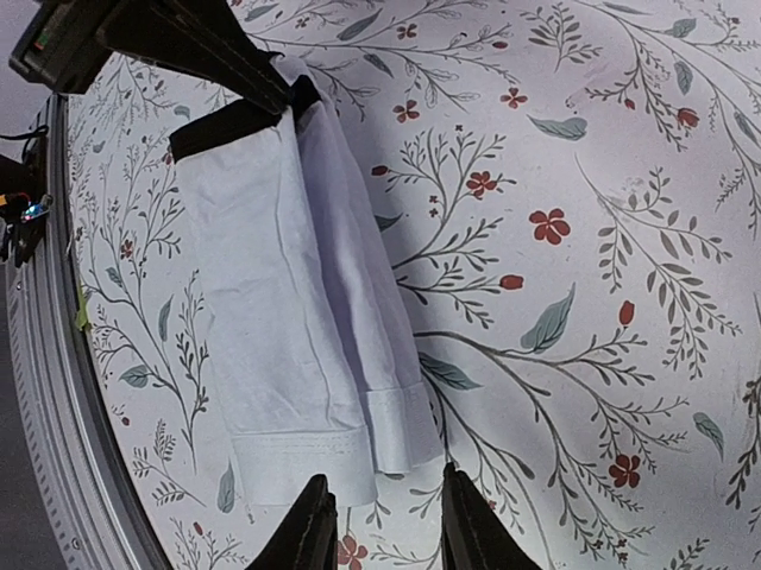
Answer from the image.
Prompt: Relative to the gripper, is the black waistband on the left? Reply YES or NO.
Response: YES

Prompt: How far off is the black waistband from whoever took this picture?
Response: It's 0.165 m away.

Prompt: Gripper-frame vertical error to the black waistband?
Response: The black waistband is 0.083 m up.

